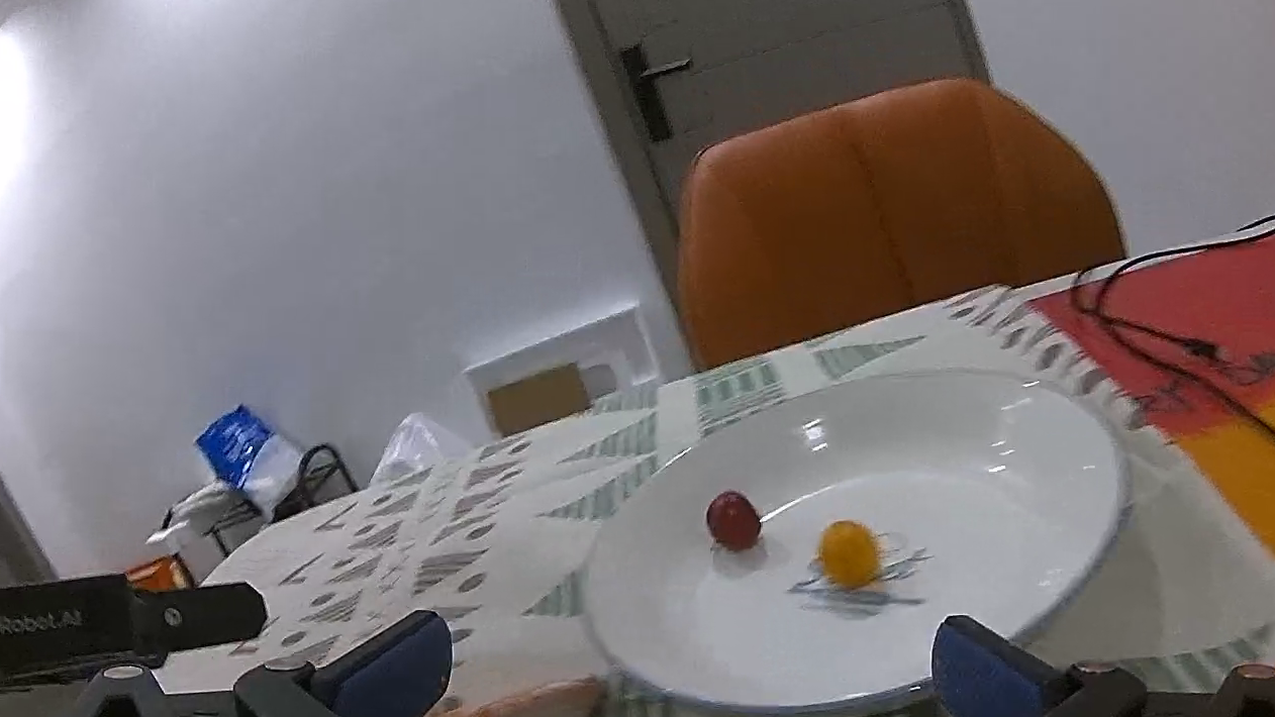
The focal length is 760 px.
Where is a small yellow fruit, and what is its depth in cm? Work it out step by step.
Pixel: (848, 548)
Edges: (849, 521), (849, 588)
Apparent size = 588 - 521 = 67 px
Real size: about 2.5 cm
Depth = focal length * real size / apparent size = 760 * 2.5 / 67 = 28.4 cm
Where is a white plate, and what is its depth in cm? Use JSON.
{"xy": [994, 476], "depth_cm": 29.1}
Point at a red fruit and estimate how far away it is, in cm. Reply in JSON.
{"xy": [736, 526], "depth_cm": 31.4}
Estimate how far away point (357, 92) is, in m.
1.549
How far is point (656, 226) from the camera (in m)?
1.674
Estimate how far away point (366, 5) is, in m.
1.462
